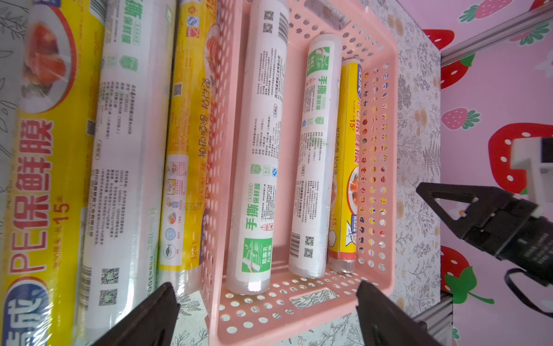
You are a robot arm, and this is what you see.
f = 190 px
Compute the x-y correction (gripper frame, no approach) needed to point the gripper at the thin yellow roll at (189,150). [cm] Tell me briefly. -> Go 7.2cm left and 3.1cm up.
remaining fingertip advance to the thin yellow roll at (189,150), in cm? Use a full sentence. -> The forward offset of the thin yellow roll at (189,150) from the gripper's fingertips along the approach axis is 10.0cm.
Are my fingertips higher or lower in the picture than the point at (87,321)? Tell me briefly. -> The fingertips are higher in the picture.
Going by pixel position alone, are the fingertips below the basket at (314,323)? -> No.
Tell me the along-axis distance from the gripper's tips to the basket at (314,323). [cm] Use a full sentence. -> The remaining forward travel before the fingers are even with the basket at (314,323) is 4.4cm.
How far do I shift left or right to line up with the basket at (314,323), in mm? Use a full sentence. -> The left/right displacement of the basket at (314,323) relative to the tool tip is 42mm right.
